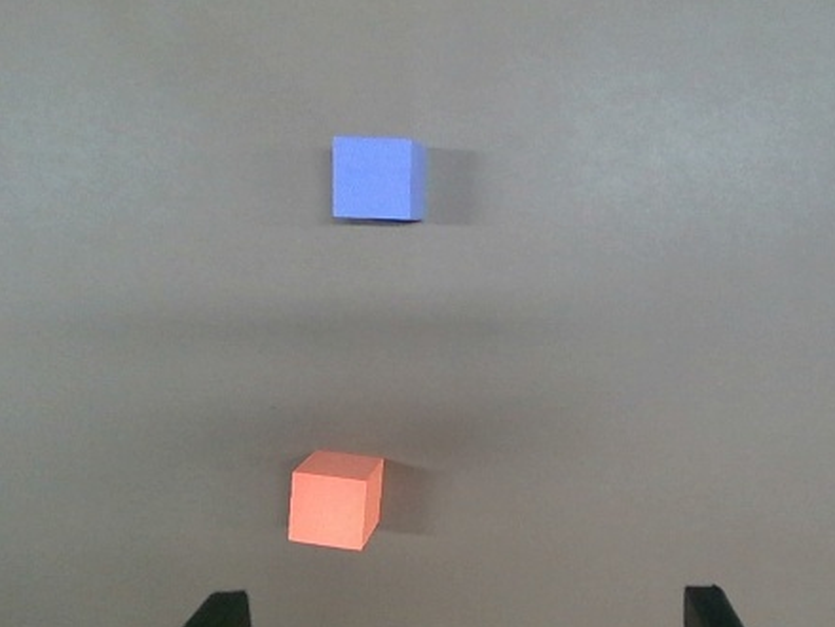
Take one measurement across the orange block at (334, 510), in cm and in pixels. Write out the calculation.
Real size ≈ 8.1 cm
Endpoints: (331, 548), (340, 452)
Apparent size = sqrt((340 - 331)^2 + (548 - 452)^2) = 96 px
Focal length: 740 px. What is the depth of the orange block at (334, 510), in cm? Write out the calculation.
Depth = focal length * real size / apparent size = 740 * 8.1 / 96 = 62.4 cm
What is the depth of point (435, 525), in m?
0.656
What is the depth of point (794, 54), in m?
0.573
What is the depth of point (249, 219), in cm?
62.0
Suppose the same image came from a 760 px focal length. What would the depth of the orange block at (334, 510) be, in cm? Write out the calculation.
Depth = focal length * real size / apparent size = 760 * 8.1 / 96 = 64.1 cm
